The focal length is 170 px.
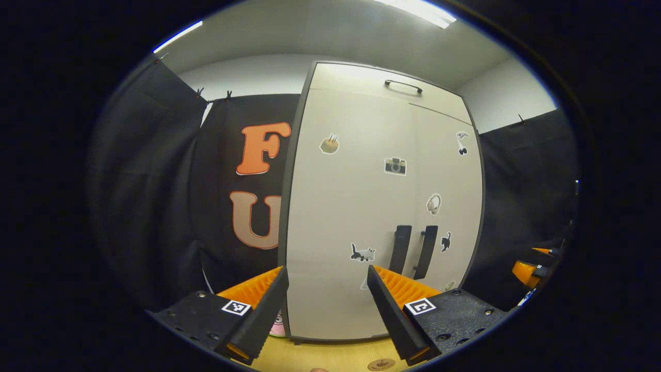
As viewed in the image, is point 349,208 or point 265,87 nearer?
point 349,208

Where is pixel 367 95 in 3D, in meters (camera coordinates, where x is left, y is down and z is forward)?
(-0.105, -0.292, 0.387)

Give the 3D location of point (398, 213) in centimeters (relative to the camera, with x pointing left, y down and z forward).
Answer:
(-15.2, 6.4, 33.9)

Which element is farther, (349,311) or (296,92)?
(296,92)

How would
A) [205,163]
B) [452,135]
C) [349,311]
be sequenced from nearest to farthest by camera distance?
[349,311], [452,135], [205,163]

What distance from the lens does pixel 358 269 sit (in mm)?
321

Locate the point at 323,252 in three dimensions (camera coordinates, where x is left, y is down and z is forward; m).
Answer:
(0.014, 0.153, 0.320)

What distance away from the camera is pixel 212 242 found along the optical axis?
646mm

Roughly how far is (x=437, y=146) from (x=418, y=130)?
0.07 meters

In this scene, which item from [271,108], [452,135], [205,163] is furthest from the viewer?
[271,108]

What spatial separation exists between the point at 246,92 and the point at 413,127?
104.7 cm

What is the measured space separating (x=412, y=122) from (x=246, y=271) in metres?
1.03

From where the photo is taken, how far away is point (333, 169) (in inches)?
13.48

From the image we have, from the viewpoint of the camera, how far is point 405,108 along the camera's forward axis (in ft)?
1.26

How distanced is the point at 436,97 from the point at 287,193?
0.60 metres

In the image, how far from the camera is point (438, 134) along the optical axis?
37.7 centimetres

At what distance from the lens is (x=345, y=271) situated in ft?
1.05

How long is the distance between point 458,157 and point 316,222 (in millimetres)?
450

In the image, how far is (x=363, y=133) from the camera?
0.36 m

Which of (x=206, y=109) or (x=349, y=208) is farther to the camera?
(x=206, y=109)

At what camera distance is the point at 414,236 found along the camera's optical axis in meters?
0.33

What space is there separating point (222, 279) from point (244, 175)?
26.81 inches

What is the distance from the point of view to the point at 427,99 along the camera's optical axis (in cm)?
40.4
